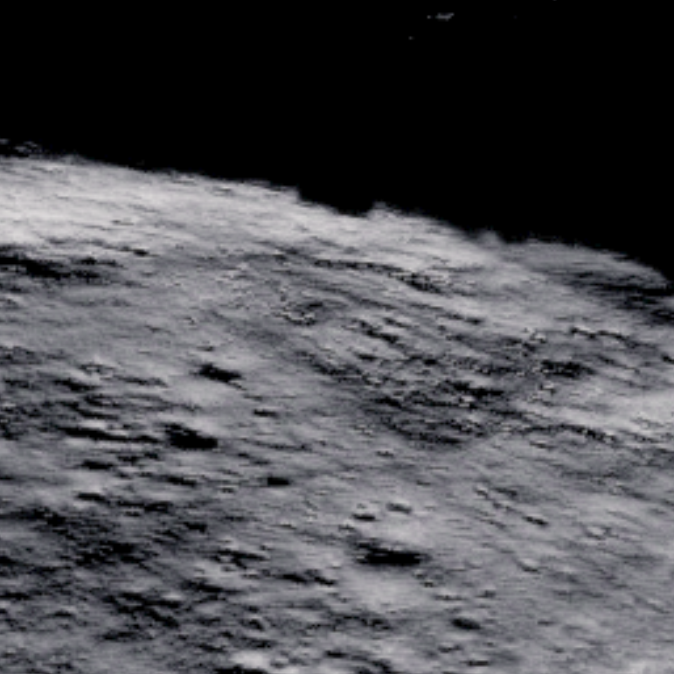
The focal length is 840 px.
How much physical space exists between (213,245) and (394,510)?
1563cm

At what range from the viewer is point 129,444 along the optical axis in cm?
1869

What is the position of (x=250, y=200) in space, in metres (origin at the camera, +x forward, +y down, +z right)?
(36.12, -5.25, -3.13)

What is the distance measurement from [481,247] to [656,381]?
1111cm

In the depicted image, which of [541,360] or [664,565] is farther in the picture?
[541,360]

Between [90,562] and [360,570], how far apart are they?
468 centimetres

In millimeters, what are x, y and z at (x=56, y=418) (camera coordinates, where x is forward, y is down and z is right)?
(19565, 1915, -5882)

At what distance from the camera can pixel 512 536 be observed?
15949mm

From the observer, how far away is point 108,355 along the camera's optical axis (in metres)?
22.2

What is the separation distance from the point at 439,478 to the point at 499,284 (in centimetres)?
1223

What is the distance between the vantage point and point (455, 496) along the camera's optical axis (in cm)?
1713

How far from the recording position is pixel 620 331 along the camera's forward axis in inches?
996

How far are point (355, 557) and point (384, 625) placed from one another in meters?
1.84

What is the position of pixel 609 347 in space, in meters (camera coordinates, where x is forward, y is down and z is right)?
(24.33, 0.34, 8.24)

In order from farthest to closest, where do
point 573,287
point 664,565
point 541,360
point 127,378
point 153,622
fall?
point 573,287 > point 541,360 > point 127,378 > point 664,565 > point 153,622

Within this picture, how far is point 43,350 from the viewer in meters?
22.4

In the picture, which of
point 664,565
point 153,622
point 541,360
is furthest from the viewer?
point 541,360

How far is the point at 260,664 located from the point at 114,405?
8.70 meters

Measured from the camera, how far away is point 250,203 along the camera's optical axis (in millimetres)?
35736

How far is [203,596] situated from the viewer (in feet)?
47.7

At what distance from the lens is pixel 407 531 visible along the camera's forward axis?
16.1 metres

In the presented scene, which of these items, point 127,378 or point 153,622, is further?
point 127,378

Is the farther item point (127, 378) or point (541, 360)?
point (541, 360)
